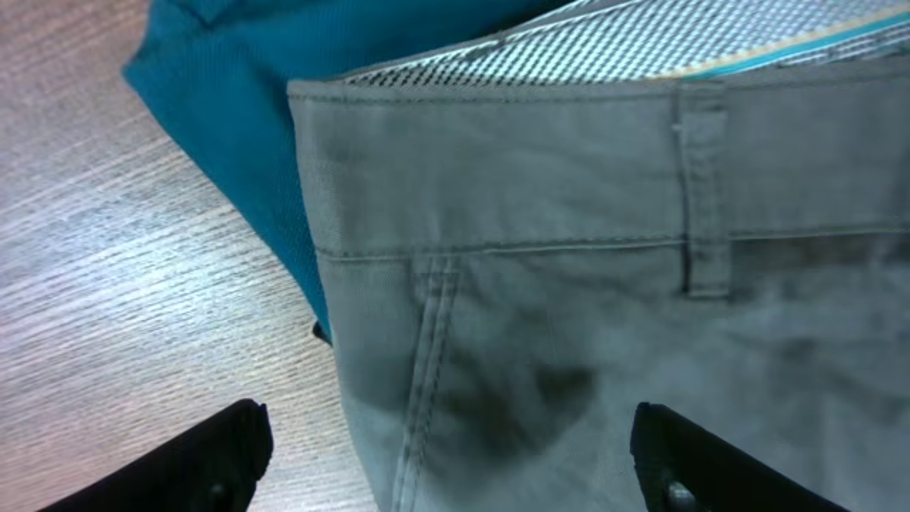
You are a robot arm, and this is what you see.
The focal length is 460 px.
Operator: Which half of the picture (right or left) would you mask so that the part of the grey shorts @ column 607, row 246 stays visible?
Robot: Left
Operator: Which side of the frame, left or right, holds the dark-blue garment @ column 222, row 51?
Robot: Left
